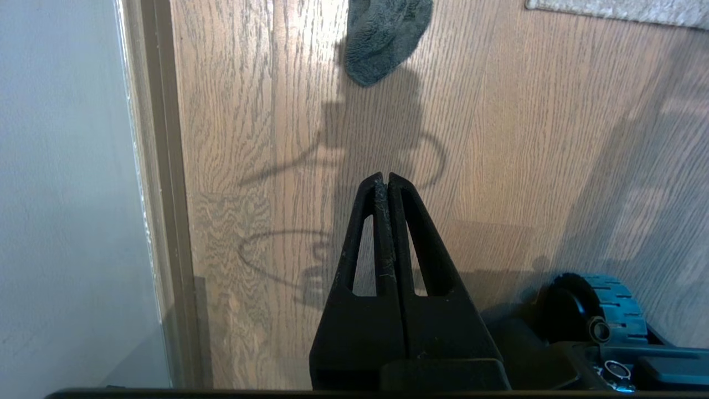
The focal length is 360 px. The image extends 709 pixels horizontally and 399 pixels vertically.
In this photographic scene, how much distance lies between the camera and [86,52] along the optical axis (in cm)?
30.9

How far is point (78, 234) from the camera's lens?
1.077 feet

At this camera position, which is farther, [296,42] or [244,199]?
[244,199]

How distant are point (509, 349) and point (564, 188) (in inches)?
9.14

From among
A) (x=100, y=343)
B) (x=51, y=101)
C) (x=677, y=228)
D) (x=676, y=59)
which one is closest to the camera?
(x=51, y=101)

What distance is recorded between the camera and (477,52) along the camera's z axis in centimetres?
42.8

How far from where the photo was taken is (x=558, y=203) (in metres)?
0.51

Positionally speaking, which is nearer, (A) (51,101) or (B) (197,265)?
(A) (51,101)

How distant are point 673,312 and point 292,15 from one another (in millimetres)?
726

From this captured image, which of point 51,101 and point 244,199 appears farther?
point 244,199

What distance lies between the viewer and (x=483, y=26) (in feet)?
1.36

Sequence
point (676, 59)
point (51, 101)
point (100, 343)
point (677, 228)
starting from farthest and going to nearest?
point (677, 228), point (676, 59), point (100, 343), point (51, 101)

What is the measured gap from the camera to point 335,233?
20.73 inches

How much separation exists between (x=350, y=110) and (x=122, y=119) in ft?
0.82

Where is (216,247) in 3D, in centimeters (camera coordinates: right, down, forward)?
(-20.2, 6.2, 53.5)

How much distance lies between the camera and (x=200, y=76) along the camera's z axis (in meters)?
0.44

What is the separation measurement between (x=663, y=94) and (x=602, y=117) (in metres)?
0.07

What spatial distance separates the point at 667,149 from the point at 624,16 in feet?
0.62

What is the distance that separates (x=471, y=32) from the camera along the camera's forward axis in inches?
16.47

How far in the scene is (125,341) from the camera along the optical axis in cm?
42.6

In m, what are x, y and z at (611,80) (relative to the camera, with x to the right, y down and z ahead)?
(0.316, -0.154, 0.439)

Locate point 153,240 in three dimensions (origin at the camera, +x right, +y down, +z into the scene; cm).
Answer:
(-24.7, 4.2, 44.6)

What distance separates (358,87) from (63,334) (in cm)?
39.2
